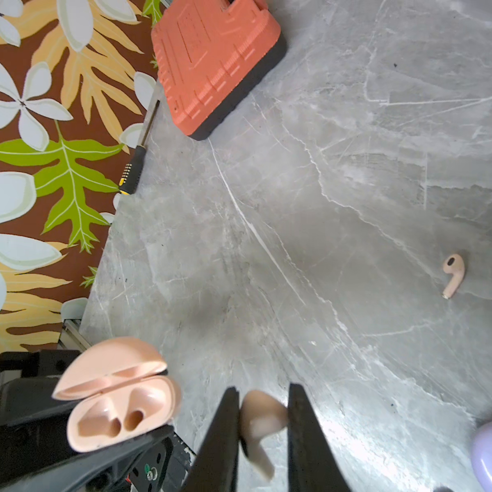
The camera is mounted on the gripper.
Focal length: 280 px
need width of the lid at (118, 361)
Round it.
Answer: roughly 0.02 metres
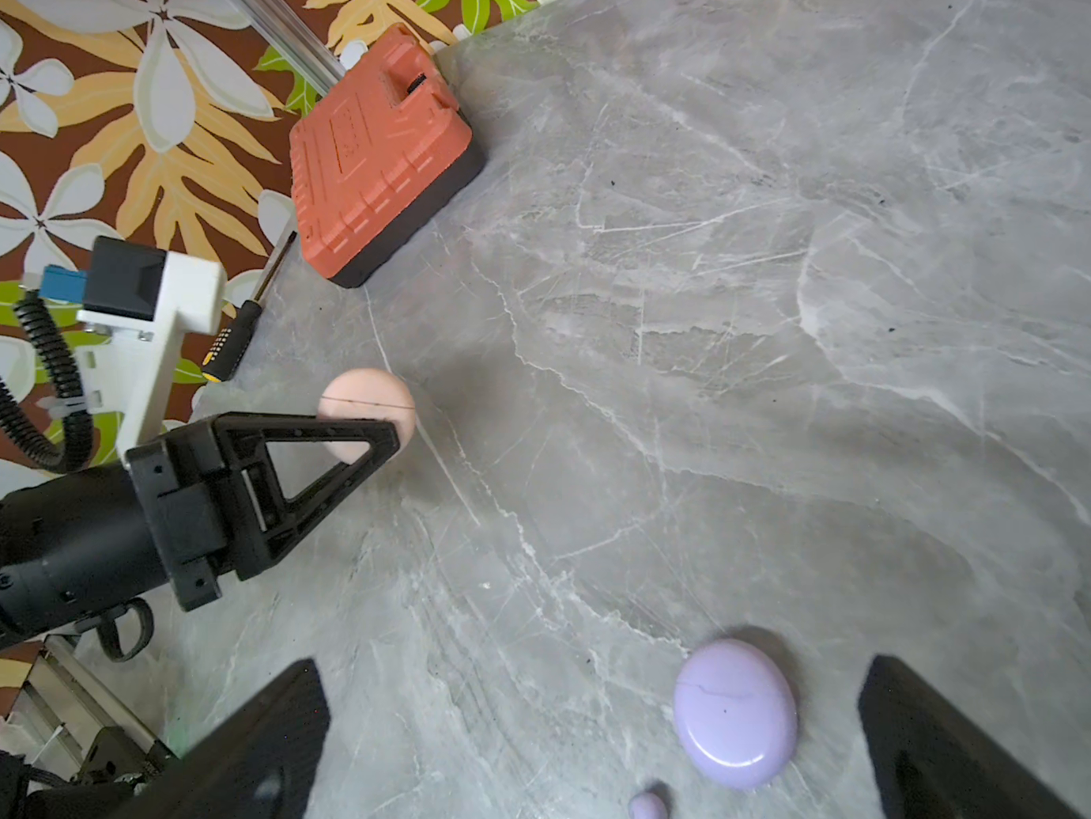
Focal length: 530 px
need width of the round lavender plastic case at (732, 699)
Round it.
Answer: roughly 0.05 metres
